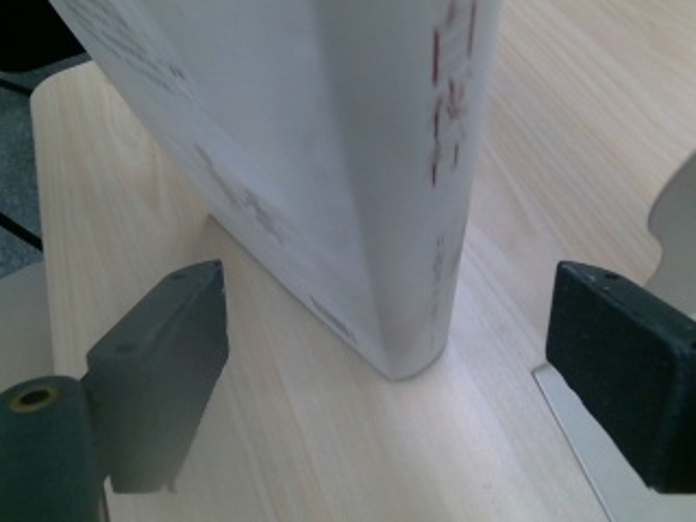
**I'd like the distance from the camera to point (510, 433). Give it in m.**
about 0.204 m

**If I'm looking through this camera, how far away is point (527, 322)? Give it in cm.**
about 22.8 cm

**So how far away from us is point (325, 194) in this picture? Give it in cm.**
about 11.0 cm

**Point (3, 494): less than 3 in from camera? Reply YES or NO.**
YES

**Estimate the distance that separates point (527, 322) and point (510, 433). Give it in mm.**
about 53 mm

